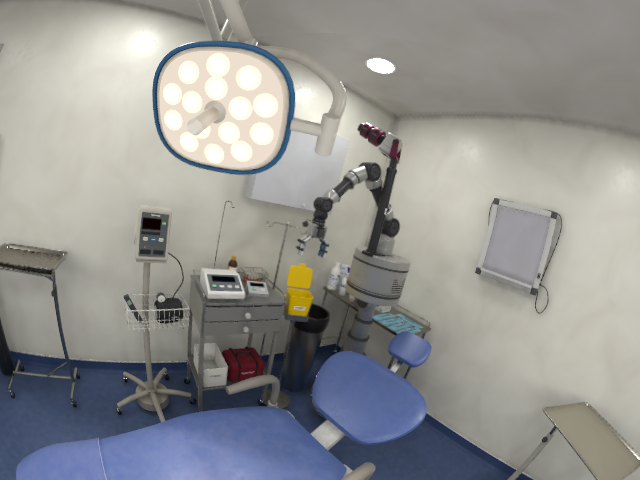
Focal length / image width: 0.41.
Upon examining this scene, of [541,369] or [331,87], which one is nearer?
[331,87]

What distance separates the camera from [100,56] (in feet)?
2.881

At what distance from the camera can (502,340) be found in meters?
1.388

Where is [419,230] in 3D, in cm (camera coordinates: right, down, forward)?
(81.3, -7.8, 204.6)

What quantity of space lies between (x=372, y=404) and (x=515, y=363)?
3.521ft

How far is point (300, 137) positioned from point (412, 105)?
1.049 meters

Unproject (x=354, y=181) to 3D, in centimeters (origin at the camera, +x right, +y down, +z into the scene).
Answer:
(17.0, -28.9, 127.1)

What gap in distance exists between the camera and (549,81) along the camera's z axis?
2.807ft

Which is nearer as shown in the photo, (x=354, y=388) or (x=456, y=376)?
(x=354, y=388)

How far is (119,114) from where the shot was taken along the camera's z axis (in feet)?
3.562

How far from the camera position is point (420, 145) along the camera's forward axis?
2.087 metres

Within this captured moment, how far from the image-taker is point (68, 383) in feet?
3.307

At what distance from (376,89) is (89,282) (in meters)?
2.496

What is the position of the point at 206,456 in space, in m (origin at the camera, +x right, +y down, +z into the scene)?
(-0.388, 0.741, 0.625)

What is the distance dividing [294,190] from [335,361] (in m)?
1.130

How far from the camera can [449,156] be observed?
186.0 centimetres

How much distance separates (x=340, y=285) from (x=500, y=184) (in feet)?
5.061

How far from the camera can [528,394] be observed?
1138 mm

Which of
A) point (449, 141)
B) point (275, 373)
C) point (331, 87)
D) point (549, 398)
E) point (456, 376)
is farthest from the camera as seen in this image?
point (275, 373)

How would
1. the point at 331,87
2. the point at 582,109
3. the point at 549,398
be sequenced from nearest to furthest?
1. the point at 331,87
2. the point at 582,109
3. the point at 549,398

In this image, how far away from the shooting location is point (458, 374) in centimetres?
159.2

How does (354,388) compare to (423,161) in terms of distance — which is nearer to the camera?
(354,388)

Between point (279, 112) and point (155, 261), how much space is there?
1.068 m
